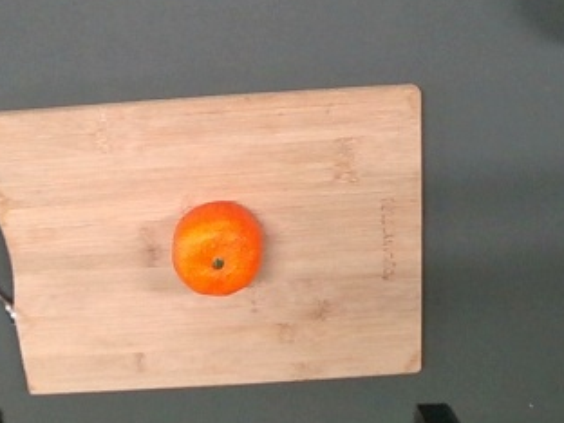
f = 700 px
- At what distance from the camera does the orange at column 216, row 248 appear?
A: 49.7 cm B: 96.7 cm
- A
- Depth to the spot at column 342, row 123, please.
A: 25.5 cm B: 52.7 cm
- B
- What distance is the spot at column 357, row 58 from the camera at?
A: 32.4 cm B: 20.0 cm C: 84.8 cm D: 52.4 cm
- D
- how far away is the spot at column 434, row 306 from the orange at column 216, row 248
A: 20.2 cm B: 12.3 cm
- A
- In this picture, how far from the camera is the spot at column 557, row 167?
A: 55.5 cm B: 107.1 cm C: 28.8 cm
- A
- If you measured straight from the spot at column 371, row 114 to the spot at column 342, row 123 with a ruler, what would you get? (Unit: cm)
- 2.3 cm.
